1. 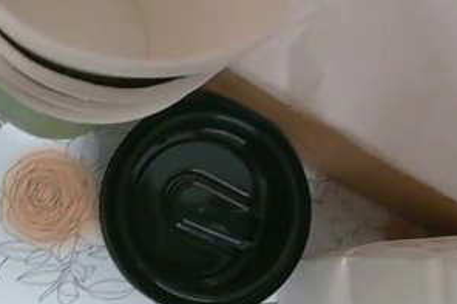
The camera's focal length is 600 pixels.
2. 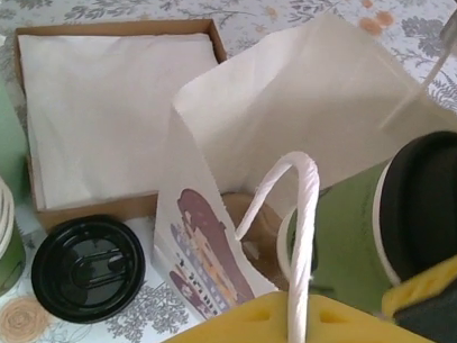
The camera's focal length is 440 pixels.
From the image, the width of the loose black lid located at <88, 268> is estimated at 0.090 m.
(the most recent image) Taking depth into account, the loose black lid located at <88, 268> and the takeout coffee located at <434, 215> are 0.327 m apart.
